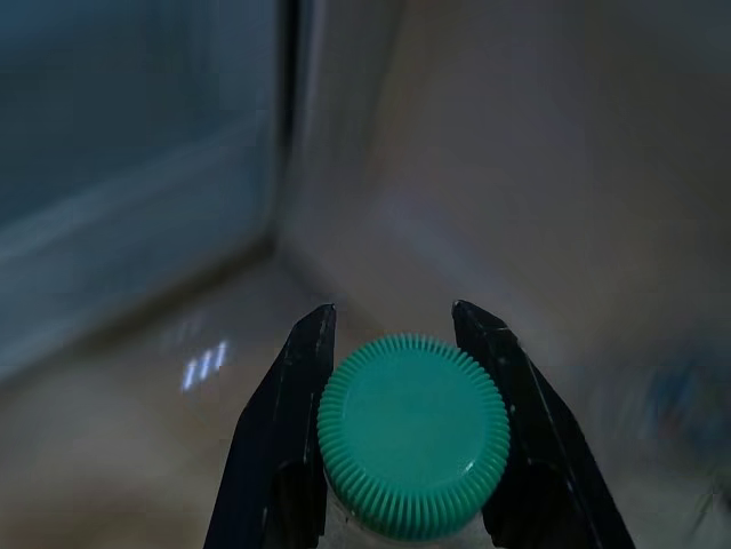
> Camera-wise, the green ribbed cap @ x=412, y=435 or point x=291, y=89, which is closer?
the green ribbed cap @ x=412, y=435
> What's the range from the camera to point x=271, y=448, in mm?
around 70 mm
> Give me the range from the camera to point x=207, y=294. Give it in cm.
around 79.5 cm
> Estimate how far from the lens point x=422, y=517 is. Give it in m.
around 0.062 m
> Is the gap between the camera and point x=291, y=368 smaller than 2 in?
no
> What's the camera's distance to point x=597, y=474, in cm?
around 6.7 cm
